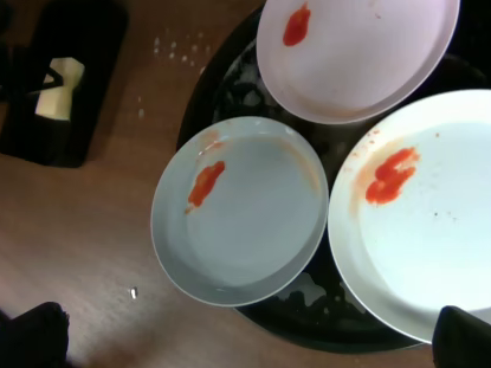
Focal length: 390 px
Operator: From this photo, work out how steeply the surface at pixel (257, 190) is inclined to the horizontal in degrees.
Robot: 7
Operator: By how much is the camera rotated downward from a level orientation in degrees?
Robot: 56
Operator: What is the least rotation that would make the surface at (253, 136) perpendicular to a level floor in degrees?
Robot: 56
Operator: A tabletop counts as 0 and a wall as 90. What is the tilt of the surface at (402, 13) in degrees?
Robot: 8
